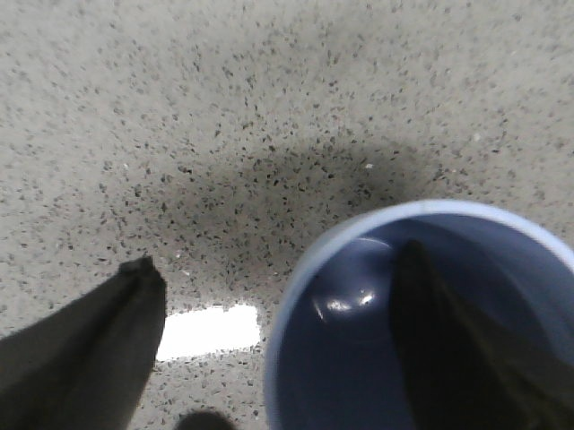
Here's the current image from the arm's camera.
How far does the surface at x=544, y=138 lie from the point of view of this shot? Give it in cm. About 20 centimeters.
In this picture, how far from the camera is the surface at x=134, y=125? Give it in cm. About 21 centimeters.
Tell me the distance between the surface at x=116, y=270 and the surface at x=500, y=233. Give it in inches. About 6 inches.
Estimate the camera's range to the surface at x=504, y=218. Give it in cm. About 10 centimeters.
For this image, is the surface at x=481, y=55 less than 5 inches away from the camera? No.
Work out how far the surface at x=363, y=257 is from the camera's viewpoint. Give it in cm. About 20 centimeters.
